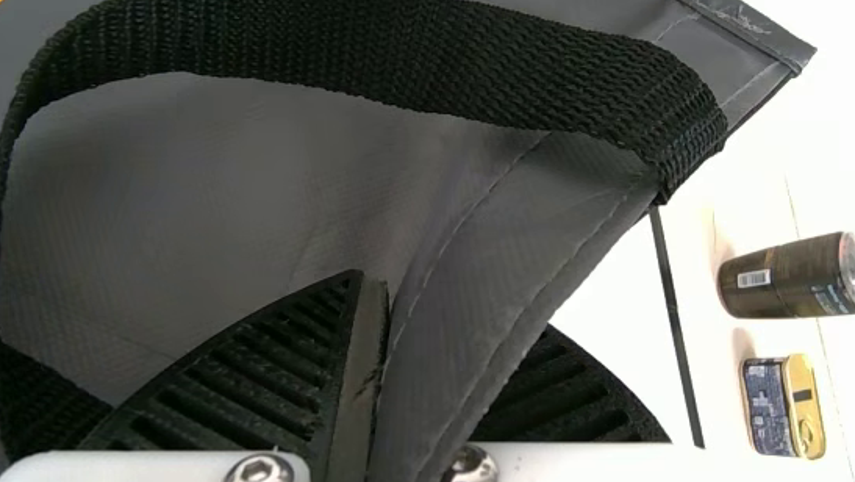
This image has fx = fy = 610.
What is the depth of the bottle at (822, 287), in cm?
55.5
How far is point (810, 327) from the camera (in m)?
0.720
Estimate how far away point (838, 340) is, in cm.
71.8
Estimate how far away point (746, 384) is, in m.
0.603
